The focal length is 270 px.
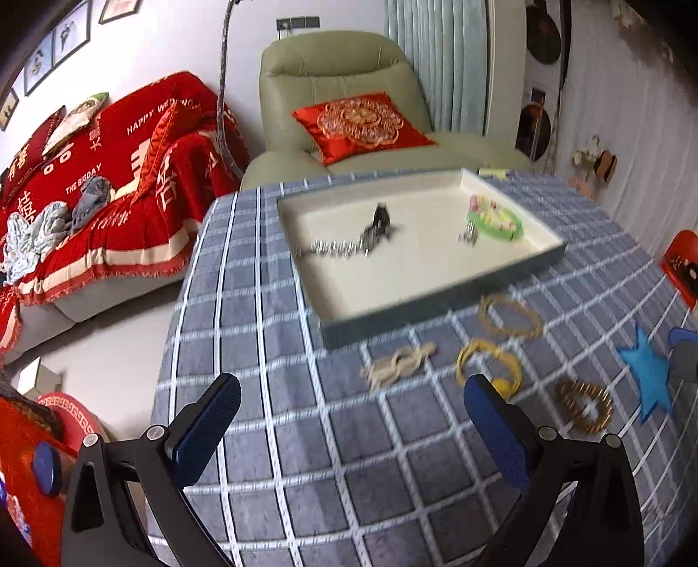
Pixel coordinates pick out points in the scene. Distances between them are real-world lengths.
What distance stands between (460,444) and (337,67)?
4.409 feet

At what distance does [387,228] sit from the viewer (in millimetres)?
296

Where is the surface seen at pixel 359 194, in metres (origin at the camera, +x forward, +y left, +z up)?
(0.338, -0.009, 0.137)

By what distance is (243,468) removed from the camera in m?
0.14

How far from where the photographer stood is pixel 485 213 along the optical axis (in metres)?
0.28

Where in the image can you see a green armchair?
(340, 79)

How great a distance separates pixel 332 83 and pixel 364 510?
1.32m

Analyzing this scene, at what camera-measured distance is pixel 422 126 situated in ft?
3.52

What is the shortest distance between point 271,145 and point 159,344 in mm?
936

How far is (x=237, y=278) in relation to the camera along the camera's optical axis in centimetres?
25.3

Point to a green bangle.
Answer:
[497, 223]

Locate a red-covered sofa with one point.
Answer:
(105, 231)

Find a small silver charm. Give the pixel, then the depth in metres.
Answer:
[469,233], 0.279 metres

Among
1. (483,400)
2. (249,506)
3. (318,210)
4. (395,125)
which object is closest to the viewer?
(483,400)

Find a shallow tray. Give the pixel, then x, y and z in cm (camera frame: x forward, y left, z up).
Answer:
(436,305), at (20.2, -6.6, -0.6)

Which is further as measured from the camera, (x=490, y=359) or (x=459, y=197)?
(x=459, y=197)

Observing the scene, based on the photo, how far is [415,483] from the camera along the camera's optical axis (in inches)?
5.05

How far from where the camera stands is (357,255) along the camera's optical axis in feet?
0.87

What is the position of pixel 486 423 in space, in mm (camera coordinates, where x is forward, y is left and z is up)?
(83, -50, -46)

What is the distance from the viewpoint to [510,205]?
0.984 feet

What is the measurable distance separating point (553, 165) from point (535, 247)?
93.67 inches

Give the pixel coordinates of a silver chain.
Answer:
(336,250)

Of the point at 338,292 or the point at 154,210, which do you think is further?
the point at 154,210
